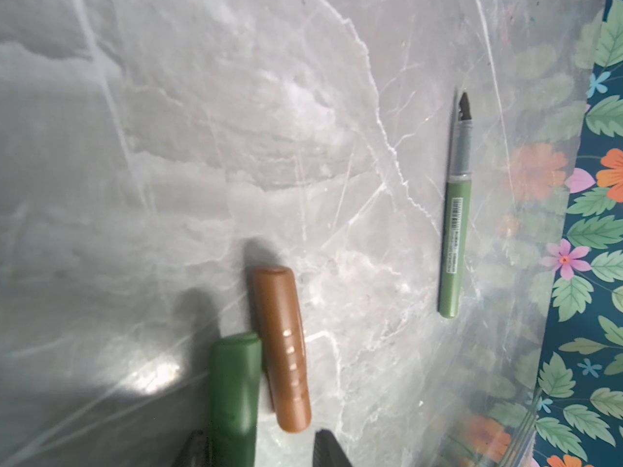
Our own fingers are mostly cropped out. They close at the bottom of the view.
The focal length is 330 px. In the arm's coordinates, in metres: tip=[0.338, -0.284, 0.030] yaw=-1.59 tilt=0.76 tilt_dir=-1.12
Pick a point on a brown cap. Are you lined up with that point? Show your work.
Brown cap: pixel (274, 280)
Going straight down, the gripper lands at: (252, 446)
Offset right in the picture ≈ 0.009 m
Offset up in the picture ≈ 0.045 m
Picture right, in the arm's axes = (cos(yaw), sin(yaw)) = (cos(-1.59), sin(-1.59)) = (-0.019, -1.000)
Picture up, in the arm's axes = (-sin(yaw), cos(yaw)) = (1.000, -0.019)
Move = offset right × picture right + offset up × picture up = 0.009 × (-0.019, -1.000) + 0.045 × (1.000, -0.019) = (0.045, -0.010) m
New position = tip + move = (0.338, -0.284) + (0.045, -0.010) = (0.383, -0.294) m
Length of the move = √(0.045² + (-0.010)²) = 0.046 m
Lined up (within 0.02 m)? 0.046 ≥ 0.02, so no
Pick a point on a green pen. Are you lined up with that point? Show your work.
Green pen: pixel (459, 170)
Going straight down, the gripper lands at: (252, 446)
Offset right in the picture ≈ 0.152 m
Offset up in the picture ≈ 0.086 m
Picture right, in the arm's axes = (cos(yaw), sin(yaw)) = (cos(-1.59), sin(-1.59)) = (-0.019, -1.000)
Picture up, in the arm's axes = (-sin(yaw), cos(yaw)) = (1.000, -0.019)
Move = offset right × picture right + offset up × picture up = 0.152 × (-0.019, -1.000) + 0.086 × (1.000, -0.019) = (0.083, -0.154) m
New position = tip + move = (0.338, -0.284) + (0.083, -0.154) = (0.421, -0.438) m
Length of the move = √(0.083² + (-0.154)²) = 0.175 m
Lined up (within 0.02 m)? 0.175 ≥ 0.02, so no
